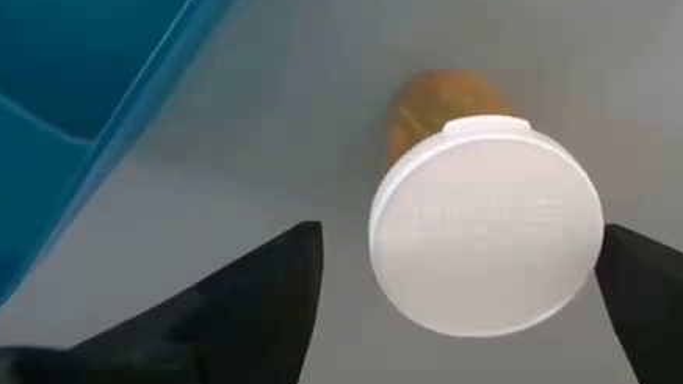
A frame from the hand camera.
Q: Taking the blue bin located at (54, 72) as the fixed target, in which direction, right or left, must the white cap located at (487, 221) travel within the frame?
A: left
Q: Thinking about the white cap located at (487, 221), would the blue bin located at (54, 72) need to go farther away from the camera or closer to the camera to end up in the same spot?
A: closer
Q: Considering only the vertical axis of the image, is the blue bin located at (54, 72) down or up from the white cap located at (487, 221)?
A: up
